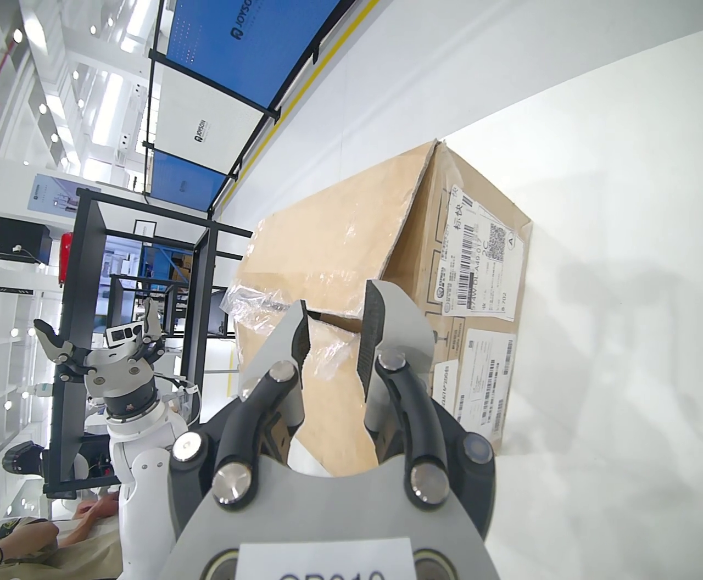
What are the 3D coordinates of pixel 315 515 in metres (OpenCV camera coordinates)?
(-0.006, 0.050, 0.059)

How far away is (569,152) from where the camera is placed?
0.770ft

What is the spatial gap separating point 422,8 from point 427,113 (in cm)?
66.9

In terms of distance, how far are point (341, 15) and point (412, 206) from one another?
96.74 inches

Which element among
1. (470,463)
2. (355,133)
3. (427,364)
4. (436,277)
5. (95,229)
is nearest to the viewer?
(470,463)

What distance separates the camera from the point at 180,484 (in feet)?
0.20

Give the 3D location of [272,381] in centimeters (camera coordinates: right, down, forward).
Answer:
(-2.2, 2.8, 8.2)

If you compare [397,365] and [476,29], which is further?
[476,29]

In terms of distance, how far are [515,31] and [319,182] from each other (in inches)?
49.36

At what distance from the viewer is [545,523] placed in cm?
21.8

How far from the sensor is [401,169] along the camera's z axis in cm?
17.5

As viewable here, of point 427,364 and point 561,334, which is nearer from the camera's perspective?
point 427,364

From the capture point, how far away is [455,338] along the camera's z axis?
0.19m

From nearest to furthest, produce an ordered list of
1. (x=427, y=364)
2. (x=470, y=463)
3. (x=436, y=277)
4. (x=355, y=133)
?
1. (x=470, y=463)
2. (x=427, y=364)
3. (x=436, y=277)
4. (x=355, y=133)

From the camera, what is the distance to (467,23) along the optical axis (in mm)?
1041

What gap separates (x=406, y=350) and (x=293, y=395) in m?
0.04

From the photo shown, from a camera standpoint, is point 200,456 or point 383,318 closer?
point 200,456

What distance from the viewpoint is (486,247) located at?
0.20m

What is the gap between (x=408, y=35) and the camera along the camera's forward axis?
1.31 meters

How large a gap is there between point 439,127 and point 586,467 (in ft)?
4.10

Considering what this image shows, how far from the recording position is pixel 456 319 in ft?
0.61

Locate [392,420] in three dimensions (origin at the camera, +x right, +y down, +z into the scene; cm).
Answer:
(1.5, 3.9, 8.1)

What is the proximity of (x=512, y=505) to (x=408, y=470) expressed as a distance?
28.1 cm
